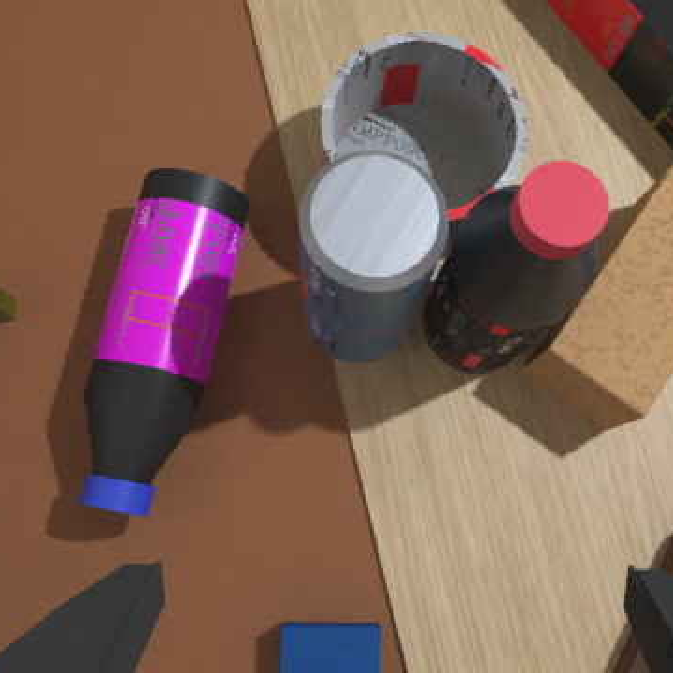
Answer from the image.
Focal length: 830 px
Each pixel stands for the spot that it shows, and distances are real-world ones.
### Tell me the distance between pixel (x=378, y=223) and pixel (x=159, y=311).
0.125 m

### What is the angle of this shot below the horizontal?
77°

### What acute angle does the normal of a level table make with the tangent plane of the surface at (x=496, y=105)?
0°

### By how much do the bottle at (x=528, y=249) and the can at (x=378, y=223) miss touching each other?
0.006 m

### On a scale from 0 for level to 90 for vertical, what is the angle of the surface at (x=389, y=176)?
0°

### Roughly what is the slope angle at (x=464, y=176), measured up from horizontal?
0°

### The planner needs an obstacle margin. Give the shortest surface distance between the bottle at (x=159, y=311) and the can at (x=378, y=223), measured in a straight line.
0.035 m

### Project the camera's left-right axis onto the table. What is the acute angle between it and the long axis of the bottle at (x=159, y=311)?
78°

